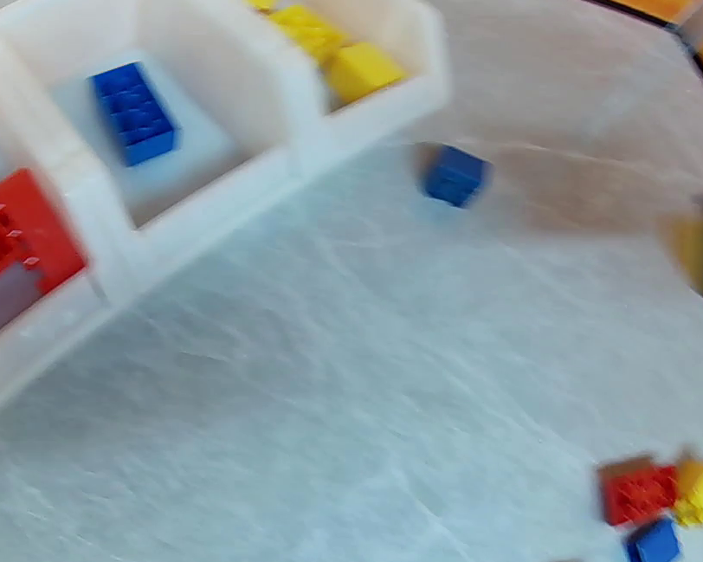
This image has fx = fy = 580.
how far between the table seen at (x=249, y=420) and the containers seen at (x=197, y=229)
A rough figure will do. About 10 centimetres
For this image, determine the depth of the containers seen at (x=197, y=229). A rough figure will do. About 27 centimetres
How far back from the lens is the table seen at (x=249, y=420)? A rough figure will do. About 28 centimetres
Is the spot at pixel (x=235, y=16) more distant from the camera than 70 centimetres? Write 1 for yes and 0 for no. 0
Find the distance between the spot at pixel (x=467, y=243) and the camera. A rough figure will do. About 37 centimetres
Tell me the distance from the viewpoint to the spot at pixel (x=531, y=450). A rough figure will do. About 32 centimetres
